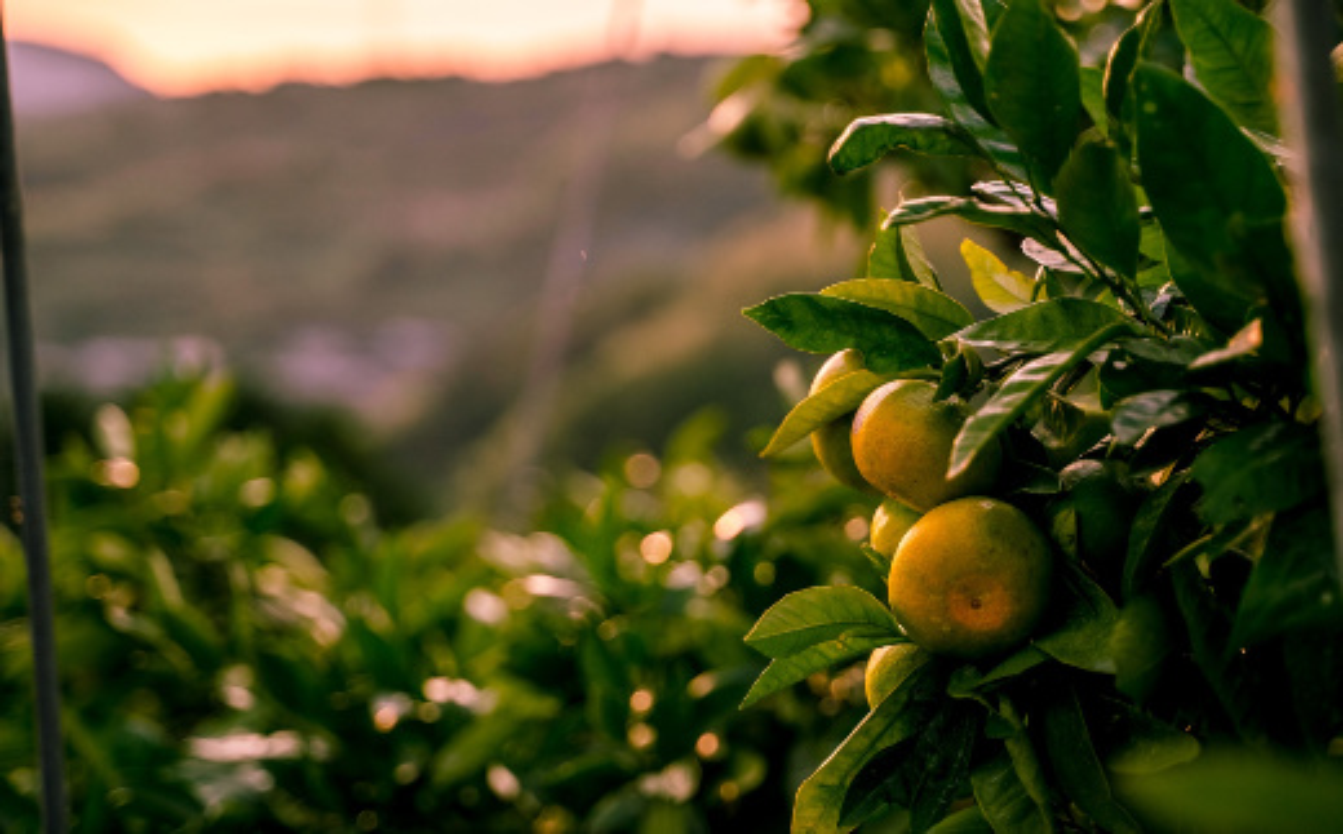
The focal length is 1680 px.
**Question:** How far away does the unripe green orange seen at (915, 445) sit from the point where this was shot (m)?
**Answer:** 0.669 m

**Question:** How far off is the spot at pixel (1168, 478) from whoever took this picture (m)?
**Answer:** 0.651 m

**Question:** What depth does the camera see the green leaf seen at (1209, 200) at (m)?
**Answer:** 0.576 m

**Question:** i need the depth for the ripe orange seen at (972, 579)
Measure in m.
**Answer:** 0.641 m

